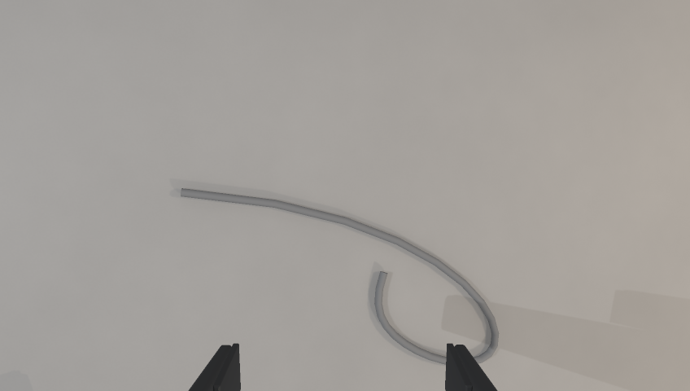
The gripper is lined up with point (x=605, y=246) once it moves 16.9 centimeters to the right and 0.1 centimeters up.
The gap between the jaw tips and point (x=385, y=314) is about 11.4 centimeters.
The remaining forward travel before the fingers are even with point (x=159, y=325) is 8.3 centimeters.
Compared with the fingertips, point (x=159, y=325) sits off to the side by 9.7 centimeters to the left.
